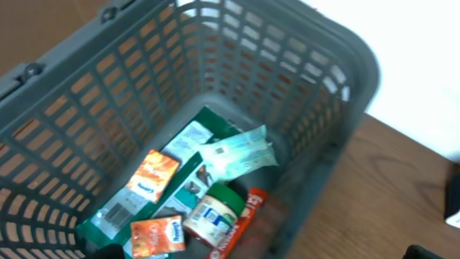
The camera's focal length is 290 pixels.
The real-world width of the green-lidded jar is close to 8.6 cm.
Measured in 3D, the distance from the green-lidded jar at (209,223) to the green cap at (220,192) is 5.0 cm.
